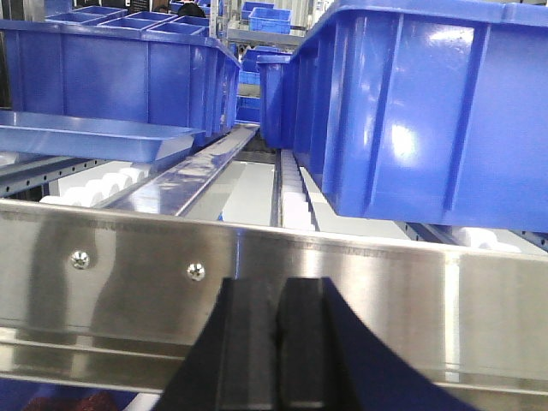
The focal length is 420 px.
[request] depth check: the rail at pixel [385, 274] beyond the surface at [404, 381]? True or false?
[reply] true
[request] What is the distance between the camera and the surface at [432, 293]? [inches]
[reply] Roughly 8.6 inches from the viewpoint.
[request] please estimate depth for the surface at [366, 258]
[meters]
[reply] Maybe 0.217 meters.
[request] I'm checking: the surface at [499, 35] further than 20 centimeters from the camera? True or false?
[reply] true
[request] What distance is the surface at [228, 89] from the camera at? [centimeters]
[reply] I'd estimate 87.9 centimeters.
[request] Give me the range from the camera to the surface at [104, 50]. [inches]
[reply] Approximately 25.8 inches.
